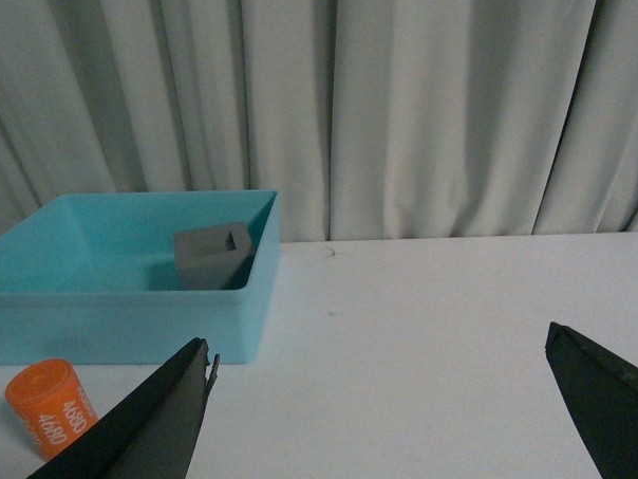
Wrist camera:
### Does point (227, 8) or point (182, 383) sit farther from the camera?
Point (227, 8) is the more distant one.

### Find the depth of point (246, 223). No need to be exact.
About 61 centimeters from the camera.

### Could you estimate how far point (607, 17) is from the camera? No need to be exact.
Around 48 centimeters.

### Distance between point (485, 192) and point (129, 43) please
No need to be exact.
The distance is about 51 centimeters.

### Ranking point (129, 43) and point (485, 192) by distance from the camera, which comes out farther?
Point (485, 192), it's more distant.

